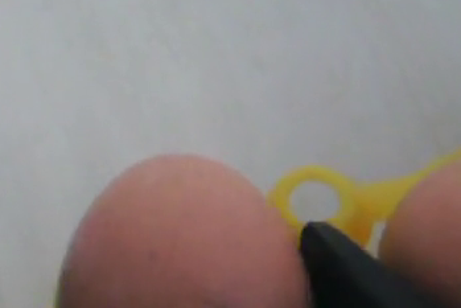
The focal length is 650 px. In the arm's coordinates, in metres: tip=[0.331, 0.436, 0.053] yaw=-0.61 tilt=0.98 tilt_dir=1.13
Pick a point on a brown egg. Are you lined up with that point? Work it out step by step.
Brown egg: pixel (185, 302)
Spot straight below the gripper: (134, 269)
Offset right in the image ≈ 0.013 m
Offset up in the image ≈ -0.014 m
Image right, in the arm's axes = (cos(yaw), sin(yaw)) = (cos(-0.61), sin(-0.61)) = (0.820, -0.573)
Image up, in the arm's axes = (-sin(yaw), cos(yaw)) = (0.573, 0.820)
Move = offset right × image right + offset up × image up = 0.013 × (0.820, -0.573) + (-0.014) × (0.573, 0.820) = (0.003, -0.019) m
Goal = tip + move = (0.331, 0.436) + (0.003, -0.019) = (0.334, 0.417) m
Distance to move = √(0.003² + (-0.019)²) = 0.019 m
Lined up (within 0.02 m)? 0.019 < 0.02, so yes
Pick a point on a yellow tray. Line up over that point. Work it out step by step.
Yellow tray: pixel (317, 197)
Spot straight below the gripper: (134, 269)
Offset right in the image ≈ 0.039 m
Offset up in the image ≈ 0.036 m
Image right, in the arm's axes = (cos(yaw), sin(yaw)) = (cos(-0.61), sin(-0.61)) = (0.820, -0.573)
Image up, in the arm's axes = (-sin(yaw), cos(yaw)) = (0.573, 0.820)
Move = offset right × image right + offset up × image up = 0.039 × (0.820, -0.573) + 0.036 × (0.573, 0.820) = (0.053, 0.007) m
Goal = tip + move = (0.331, 0.436) + (0.053, 0.007) = (0.384, 0.443) m
Distance to move = √(0.053² + 0.007²) = 0.053 m
Already lined up (within 0.02 m)? 0.053 ≥ 0.02, so no
